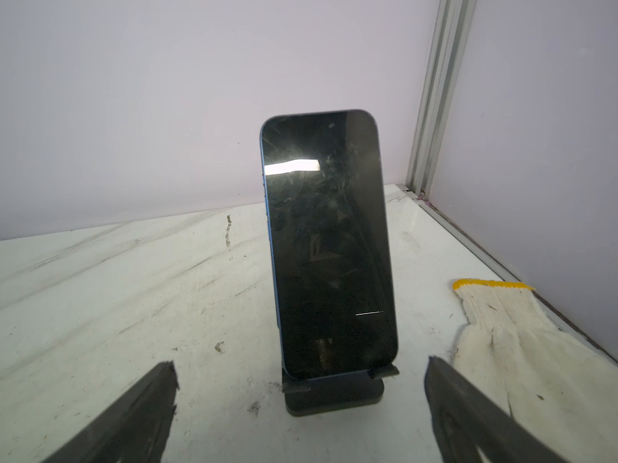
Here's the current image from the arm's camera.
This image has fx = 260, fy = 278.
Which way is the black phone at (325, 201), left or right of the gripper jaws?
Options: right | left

right

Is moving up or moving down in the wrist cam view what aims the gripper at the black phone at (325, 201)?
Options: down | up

up

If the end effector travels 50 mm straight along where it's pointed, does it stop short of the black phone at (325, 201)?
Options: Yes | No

Yes

